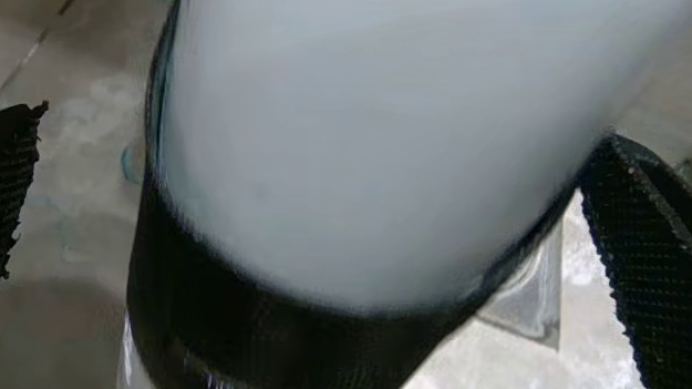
Q1. Tell which is farther away: the point at 113,151 or the point at 685,210.
A1. the point at 113,151

Q2. Tell which is farther away: the point at 673,196 or the point at 64,376.
A2. the point at 64,376

Q3. Tell which is farther away: the point at 690,366 or the point at 91,326.
A3. the point at 91,326

Q4. How far is the point at 89,134 from me, looking through this camera?
A4. 32.3 cm

Q5. Distance of the point at 113,151 relative to the point at 673,196?
A5. 26.3 cm

